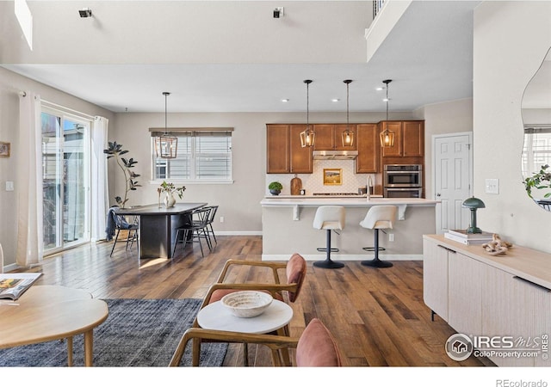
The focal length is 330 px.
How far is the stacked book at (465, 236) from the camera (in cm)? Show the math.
Edges: (443, 236), (492, 239)
Physical size ≈ 35.3 cm
Size in pixels = √((492 − 443)² + (239 − 236)²) = 49 px
Depth = focal length × physical size ÷ size in pixels = 330 × 35.3 ÷ 49 = 237.7 cm
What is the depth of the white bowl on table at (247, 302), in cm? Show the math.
Edges: (220, 300), (273, 298)
Physical size ≈ 25.7 cm
Size in pixels = √((273 − 220)² + (300 − 298)²) = 53 px
Depth = focal length × physical size ÷ size in pixels = 330 × 25.7 ÷ 53 = 160.0 cm
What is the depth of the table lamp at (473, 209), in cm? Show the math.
Edges: (473, 196), (473, 233)
Physical size ≈ 28.2 cm
Size in pixels = 233 − 196 = 37 px
Depth = focal length × physical size ÷ size in pixels = 330 × 28.2 ÷ 37 = 251.5 cm
